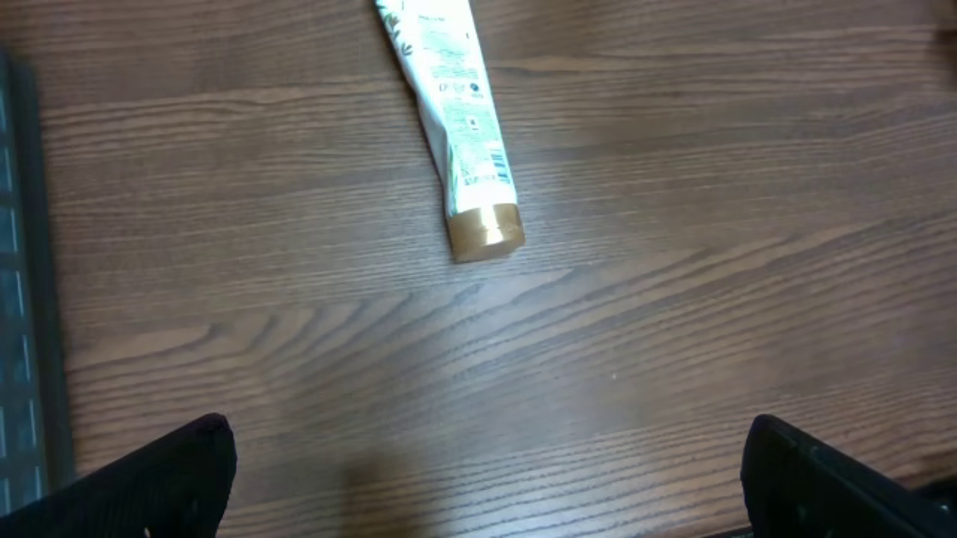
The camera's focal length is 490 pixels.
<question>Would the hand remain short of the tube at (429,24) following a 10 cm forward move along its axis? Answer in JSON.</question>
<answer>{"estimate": true}</answer>
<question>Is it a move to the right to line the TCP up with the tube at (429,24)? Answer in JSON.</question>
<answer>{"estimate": false}</answer>
